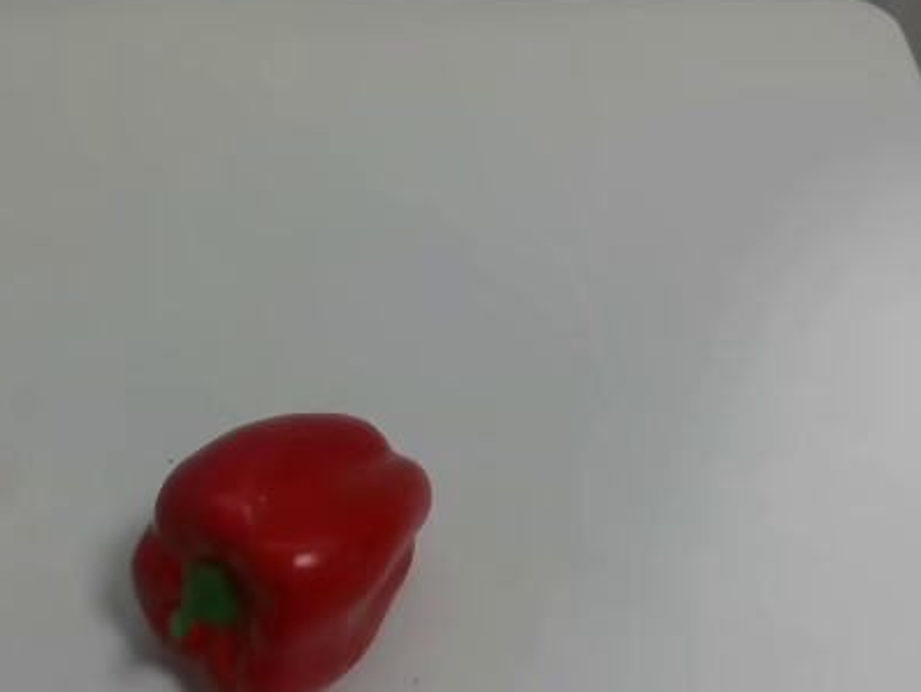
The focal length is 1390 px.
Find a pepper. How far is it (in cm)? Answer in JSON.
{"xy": [274, 549], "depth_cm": 37.3}
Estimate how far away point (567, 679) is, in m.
0.429
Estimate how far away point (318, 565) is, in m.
0.376
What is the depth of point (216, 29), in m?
0.663
